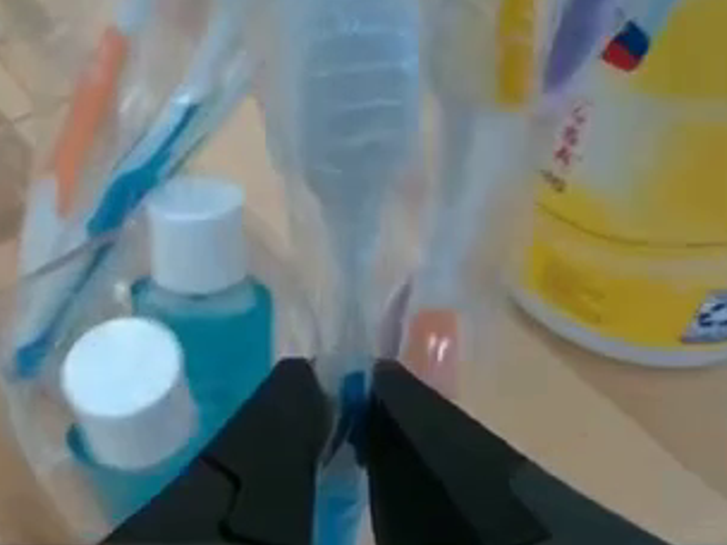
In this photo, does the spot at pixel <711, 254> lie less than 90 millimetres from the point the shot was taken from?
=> No.
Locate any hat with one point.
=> The camera can't see the hat from here.
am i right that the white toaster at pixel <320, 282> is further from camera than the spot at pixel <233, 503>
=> This photo doesn't show any white toaster.
